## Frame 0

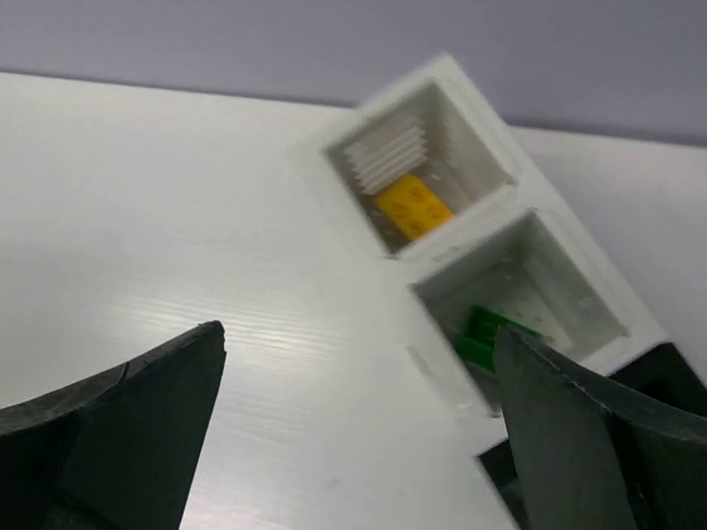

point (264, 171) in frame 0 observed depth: 427 millimeters
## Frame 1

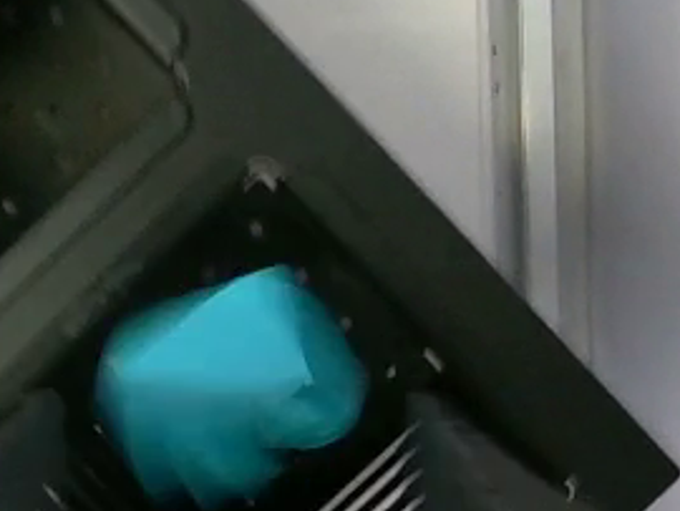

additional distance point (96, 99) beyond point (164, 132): 103 millimeters
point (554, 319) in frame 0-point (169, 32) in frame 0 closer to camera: Point (554, 319) in frame 0
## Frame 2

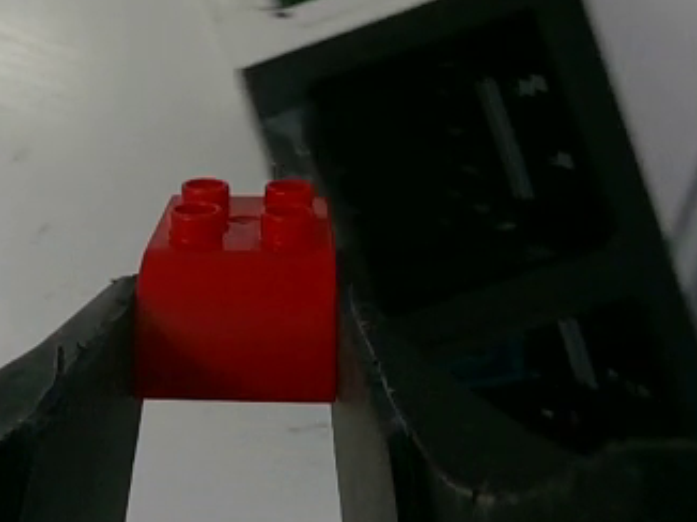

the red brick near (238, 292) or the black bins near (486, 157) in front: The red brick
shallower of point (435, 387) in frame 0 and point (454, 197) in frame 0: Point (435, 387) in frame 0
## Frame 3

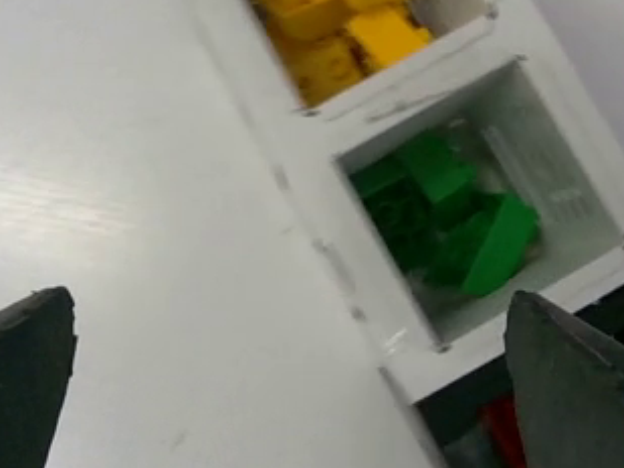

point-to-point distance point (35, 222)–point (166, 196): 67 millimeters
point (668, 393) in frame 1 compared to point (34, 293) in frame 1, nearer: Point (34, 293) in frame 1
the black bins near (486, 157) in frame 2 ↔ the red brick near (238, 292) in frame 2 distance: 244 millimeters
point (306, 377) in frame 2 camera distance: 135 millimeters
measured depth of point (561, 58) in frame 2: 255 millimeters
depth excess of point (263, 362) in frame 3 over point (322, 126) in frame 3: 122 millimeters
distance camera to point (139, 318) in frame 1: 165 millimeters
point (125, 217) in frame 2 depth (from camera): 372 millimeters
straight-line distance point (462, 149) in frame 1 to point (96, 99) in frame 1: 106 millimeters
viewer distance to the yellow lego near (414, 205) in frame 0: 327 millimeters
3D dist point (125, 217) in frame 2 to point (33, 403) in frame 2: 294 millimeters
